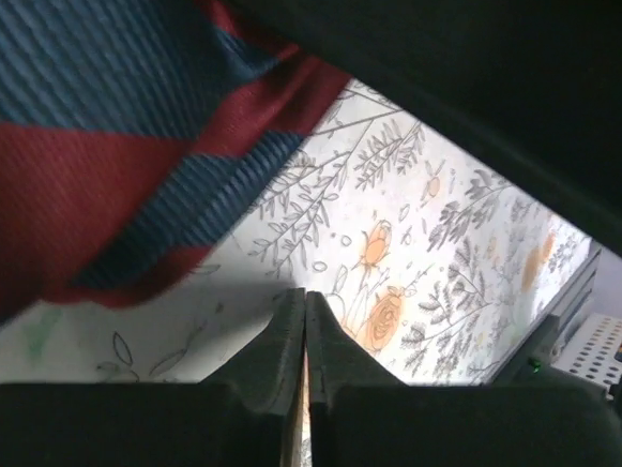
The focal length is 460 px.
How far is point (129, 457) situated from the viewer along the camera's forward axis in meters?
0.030

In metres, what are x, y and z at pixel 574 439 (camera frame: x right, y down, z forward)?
(0.018, 0.014, 0.031)

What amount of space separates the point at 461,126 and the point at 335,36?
0.021 meters

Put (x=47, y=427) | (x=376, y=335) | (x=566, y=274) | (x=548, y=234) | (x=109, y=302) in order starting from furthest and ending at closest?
(x=566, y=274)
(x=548, y=234)
(x=376, y=335)
(x=109, y=302)
(x=47, y=427)

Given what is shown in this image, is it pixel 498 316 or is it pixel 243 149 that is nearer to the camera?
pixel 243 149

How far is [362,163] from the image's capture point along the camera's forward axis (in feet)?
0.543

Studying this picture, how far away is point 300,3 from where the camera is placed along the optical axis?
0.062m

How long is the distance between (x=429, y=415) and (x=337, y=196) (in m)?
0.129

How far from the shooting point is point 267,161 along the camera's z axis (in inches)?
4.92

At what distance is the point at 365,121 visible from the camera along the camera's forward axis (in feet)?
0.529

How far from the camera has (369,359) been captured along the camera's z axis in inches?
3.56

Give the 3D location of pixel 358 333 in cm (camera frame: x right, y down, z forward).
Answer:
(1.9, 4.1, 18.9)

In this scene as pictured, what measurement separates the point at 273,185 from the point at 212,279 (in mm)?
32

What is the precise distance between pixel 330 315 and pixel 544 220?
30.9 centimetres

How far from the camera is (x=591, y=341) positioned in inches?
20.66

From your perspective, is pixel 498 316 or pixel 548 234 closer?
pixel 498 316

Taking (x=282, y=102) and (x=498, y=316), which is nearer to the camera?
(x=282, y=102)

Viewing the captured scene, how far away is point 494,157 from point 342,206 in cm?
10.3

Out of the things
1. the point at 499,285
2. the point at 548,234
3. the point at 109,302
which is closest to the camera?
the point at 109,302

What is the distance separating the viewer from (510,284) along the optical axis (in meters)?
0.334

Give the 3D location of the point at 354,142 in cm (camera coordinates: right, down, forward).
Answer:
(1.5, -3.1, 15.9)

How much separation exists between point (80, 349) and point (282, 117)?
0.247 feet

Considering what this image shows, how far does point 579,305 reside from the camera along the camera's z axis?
570 millimetres
